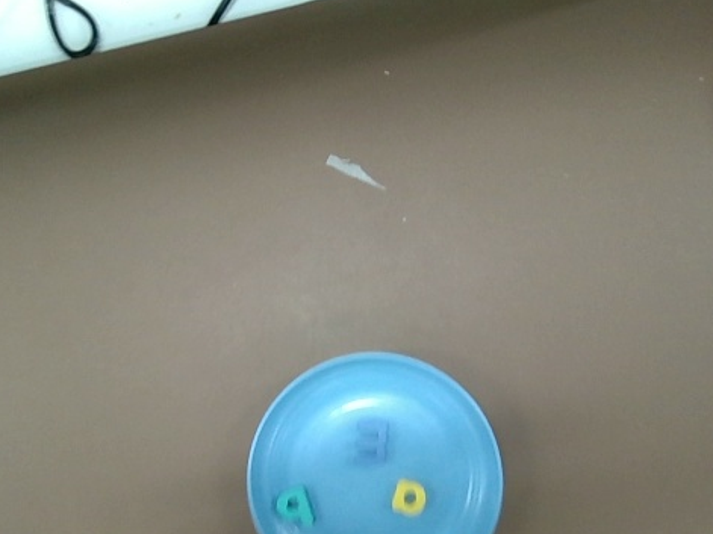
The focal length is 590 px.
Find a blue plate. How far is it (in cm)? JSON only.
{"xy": [376, 472], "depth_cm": 47.2}
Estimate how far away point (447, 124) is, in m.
0.484
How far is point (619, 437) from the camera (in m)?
0.471
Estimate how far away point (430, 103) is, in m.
0.485
